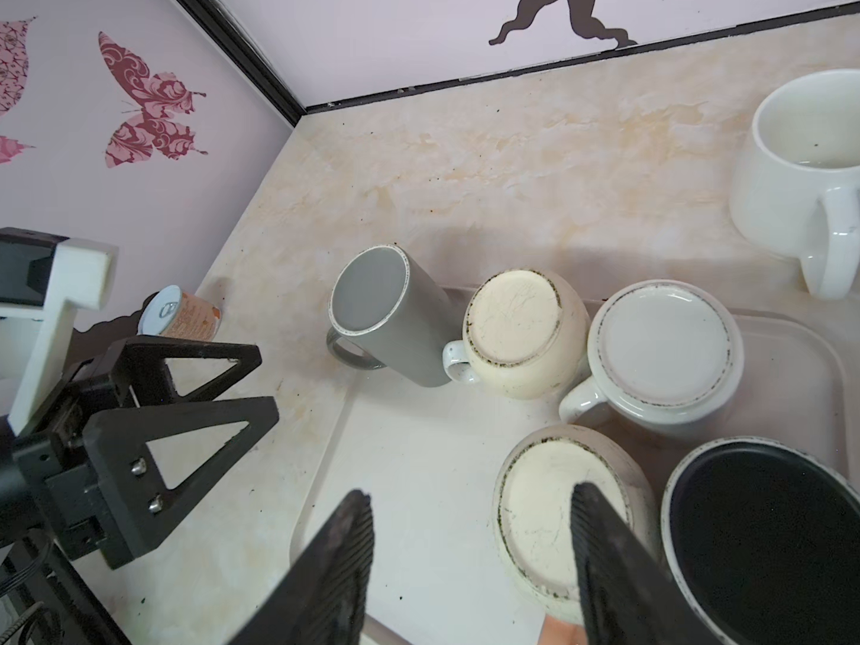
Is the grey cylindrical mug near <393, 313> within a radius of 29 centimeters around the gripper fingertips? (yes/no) Yes.
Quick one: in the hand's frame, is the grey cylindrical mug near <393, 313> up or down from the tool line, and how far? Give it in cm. Shift 6.0 centimeters down.
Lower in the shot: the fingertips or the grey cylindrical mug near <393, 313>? The fingertips are lower in the shot.
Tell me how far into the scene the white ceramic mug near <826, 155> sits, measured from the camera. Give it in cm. 31.3 centimeters from the camera.
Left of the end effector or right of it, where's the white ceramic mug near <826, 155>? Easy: right.
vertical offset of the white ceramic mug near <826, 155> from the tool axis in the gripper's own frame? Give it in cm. Shift 2.8 centimeters up to line up.
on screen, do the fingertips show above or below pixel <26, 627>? In the photo, the fingertips are above pixel <26, 627>.
